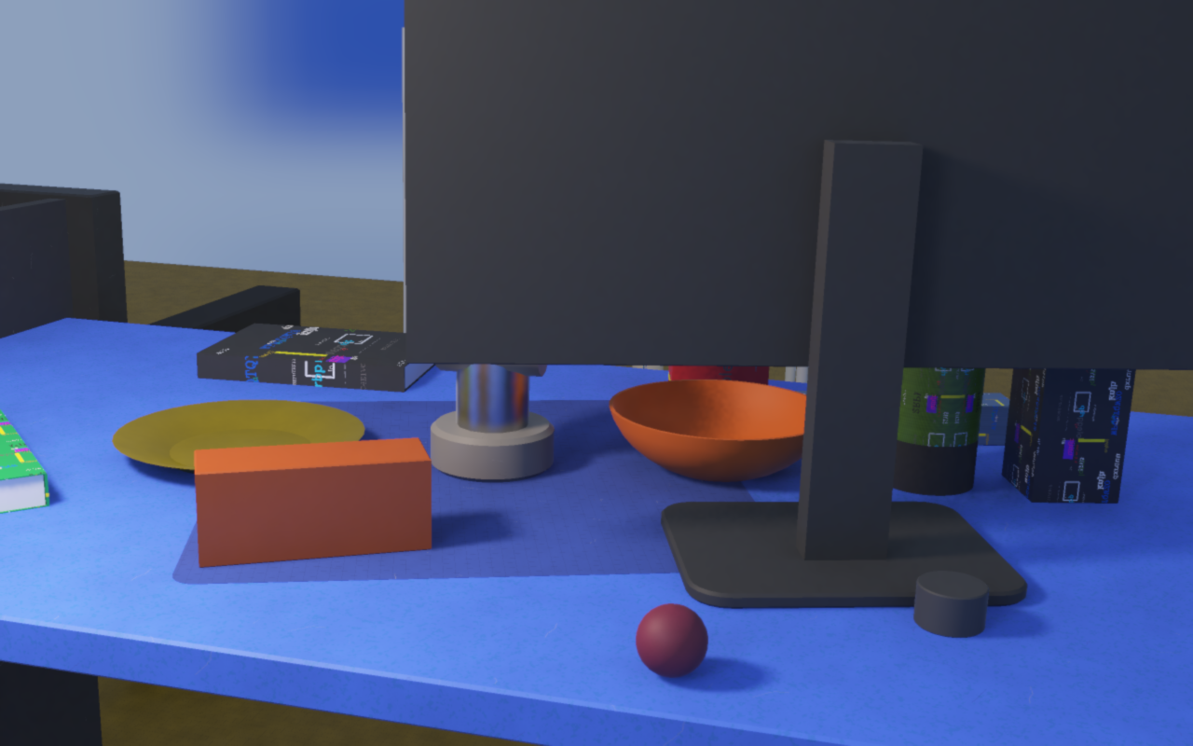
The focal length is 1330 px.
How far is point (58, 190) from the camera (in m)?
2.559
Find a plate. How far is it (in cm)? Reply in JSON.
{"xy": [231, 429], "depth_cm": 113.8}
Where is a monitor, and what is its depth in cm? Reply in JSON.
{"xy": [804, 227], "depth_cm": 84.6}
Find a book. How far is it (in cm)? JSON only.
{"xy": [312, 358], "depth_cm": 130.2}
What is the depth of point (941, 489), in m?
1.037
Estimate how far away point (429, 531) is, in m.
0.894
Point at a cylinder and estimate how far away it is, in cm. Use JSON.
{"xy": [951, 603], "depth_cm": 78.4}
